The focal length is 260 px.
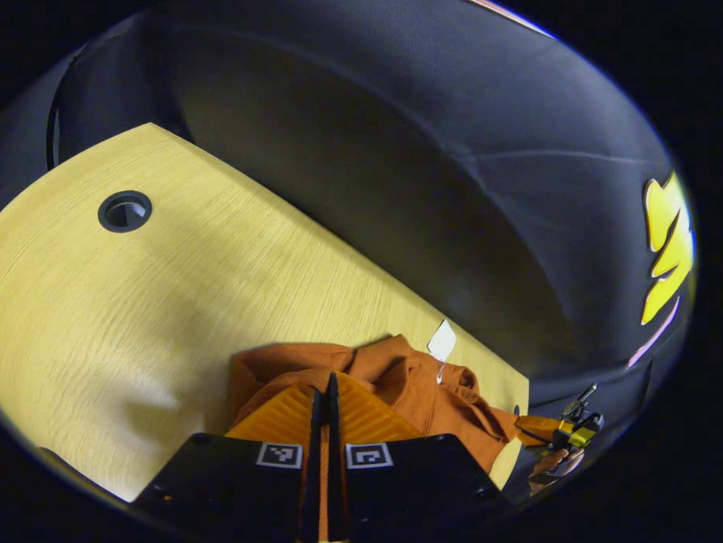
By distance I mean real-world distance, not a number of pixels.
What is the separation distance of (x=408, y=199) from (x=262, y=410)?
21.0cm

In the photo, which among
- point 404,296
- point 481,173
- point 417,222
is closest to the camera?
point 481,173

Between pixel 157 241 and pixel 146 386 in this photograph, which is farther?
pixel 157 241

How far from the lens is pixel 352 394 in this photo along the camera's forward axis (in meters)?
0.106

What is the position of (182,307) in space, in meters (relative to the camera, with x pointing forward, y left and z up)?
(0.157, 0.139, -0.032)

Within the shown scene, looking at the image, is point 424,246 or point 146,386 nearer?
point 146,386

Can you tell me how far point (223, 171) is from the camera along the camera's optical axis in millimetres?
247

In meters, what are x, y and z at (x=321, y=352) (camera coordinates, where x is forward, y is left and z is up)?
(0.202, 0.033, -0.079)

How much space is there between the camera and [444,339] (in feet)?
1.132

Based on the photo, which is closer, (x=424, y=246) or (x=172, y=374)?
(x=172, y=374)

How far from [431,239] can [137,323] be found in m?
0.280

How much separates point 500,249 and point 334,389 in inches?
8.34

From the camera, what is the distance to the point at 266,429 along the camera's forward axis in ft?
0.234

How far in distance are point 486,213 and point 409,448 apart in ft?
0.669

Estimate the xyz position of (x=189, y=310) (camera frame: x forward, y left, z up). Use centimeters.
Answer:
(16.0, 13.4, -3.4)

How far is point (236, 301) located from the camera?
7.48 inches

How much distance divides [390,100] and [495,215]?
0.136 meters

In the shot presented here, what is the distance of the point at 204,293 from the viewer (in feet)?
0.573

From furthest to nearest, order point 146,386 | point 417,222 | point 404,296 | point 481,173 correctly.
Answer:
point 404,296, point 417,222, point 481,173, point 146,386

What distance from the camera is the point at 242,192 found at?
250 mm

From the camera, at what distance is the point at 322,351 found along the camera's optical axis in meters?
0.202

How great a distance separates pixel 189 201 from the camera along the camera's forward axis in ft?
0.663

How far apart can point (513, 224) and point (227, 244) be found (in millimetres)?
265
